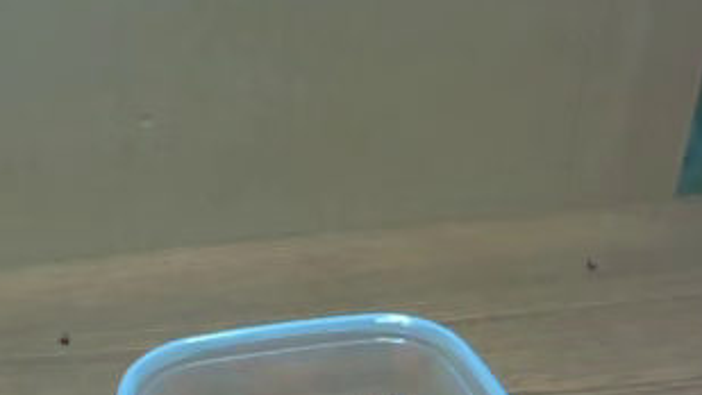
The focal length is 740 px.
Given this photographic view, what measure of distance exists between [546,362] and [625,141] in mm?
300

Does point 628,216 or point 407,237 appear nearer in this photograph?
point 407,237

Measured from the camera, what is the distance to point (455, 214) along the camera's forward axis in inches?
26.77

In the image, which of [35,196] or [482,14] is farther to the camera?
[482,14]

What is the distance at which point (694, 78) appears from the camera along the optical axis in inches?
27.26

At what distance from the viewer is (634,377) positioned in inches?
17.74

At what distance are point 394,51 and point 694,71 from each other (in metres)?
0.265

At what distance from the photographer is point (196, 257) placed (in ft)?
1.987

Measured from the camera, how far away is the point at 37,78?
0.545 metres

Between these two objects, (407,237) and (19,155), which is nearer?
(19,155)

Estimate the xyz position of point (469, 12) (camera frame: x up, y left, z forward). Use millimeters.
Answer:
(144, -89, 619)

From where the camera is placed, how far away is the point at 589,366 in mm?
460

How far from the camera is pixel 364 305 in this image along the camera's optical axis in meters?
0.527

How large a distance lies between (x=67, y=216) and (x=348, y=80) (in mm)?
257

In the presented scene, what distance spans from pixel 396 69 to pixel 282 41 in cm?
9.6

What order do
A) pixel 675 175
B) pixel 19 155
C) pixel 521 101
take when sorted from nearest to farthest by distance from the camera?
pixel 19 155 → pixel 521 101 → pixel 675 175

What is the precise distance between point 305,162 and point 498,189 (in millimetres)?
178

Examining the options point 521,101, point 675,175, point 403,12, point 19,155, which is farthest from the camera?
point 675,175

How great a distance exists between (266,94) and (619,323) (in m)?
0.305

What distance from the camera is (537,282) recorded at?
0.564 metres

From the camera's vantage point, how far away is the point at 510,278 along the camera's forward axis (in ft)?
1.875

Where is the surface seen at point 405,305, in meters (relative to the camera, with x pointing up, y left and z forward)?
(-0.077, -0.037, 0.528)

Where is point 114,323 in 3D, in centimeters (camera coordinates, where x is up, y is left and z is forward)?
(-8.9, 16.8, 50.1)
